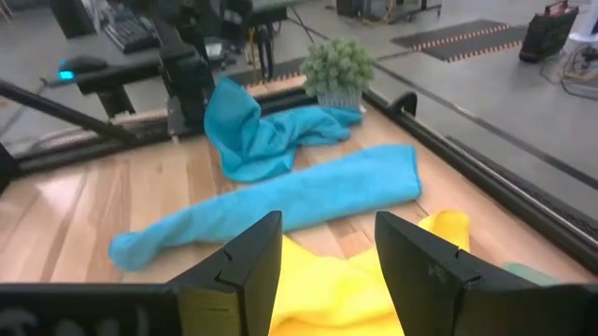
Identify the one closer to the camera: the blue strip at [279, 202] or point [469, 112].
A. the blue strip at [279, 202]
B. point [469, 112]
A. the blue strip at [279, 202]

In this picture, how far from the camera is point [530, 178]?
A. 288.2 cm
B. 165.5 cm
B. 165.5 cm

What's the camera depth reading for point [534, 153]?
A. 182.0 cm
B. 52.7 cm
C. 28.3 cm
D. 97.9 cm
A. 182.0 cm

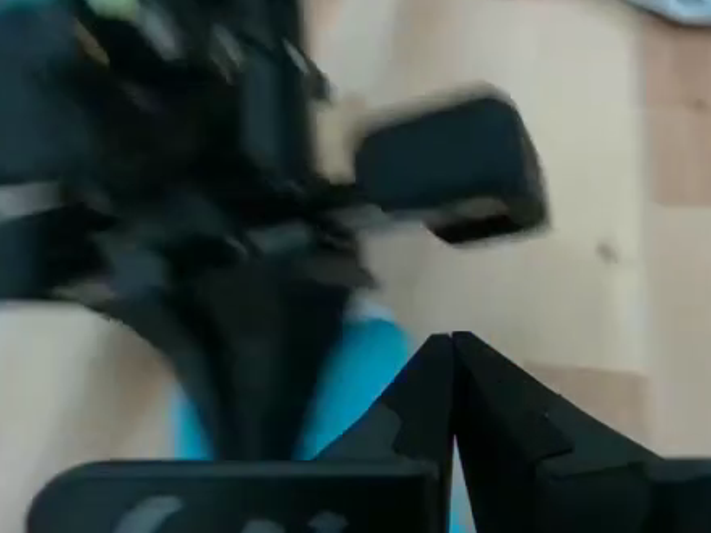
Identify the one closer to the camera: point [133, 478] or point [46, 430].
A. point [133, 478]
B. point [46, 430]
A. point [133, 478]

In this picture, how far from the camera is point [239, 289]?
A. 6.7 cm
B. 14.3 cm
C. 30.6 cm
B. 14.3 cm

What's the camera depth reading for point [264, 18]?
A. 15.0 cm
B. 8.2 cm
A. 15.0 cm

